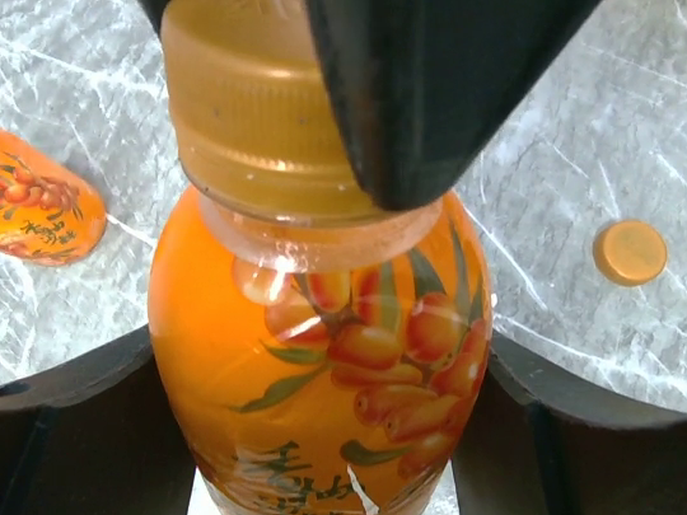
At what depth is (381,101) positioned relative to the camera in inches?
1.51

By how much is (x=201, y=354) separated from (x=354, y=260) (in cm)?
2.8

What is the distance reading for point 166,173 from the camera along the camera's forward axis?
338 mm

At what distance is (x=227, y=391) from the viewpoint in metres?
0.073

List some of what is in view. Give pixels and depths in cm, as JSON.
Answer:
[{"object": "small translucent orange plastic bottle", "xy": [325, 345], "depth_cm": 6.7}]

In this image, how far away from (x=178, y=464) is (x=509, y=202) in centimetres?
26.7

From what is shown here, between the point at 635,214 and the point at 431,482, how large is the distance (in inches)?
11.11

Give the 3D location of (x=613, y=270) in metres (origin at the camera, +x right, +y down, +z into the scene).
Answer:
(0.164, 0.008, 0.298)

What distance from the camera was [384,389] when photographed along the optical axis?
2.87 inches

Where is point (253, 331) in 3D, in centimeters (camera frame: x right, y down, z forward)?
(-1.2, 1.0, 6.8)

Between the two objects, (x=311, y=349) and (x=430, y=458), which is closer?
(x=311, y=349)

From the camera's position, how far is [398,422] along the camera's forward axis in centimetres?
7.8

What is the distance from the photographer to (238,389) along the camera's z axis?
72 mm

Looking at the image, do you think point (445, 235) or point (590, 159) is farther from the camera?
point (590, 159)

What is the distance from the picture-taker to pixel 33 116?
1.159 ft

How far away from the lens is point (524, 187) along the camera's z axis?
323 millimetres

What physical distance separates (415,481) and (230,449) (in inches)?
1.38

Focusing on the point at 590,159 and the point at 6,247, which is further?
the point at 590,159
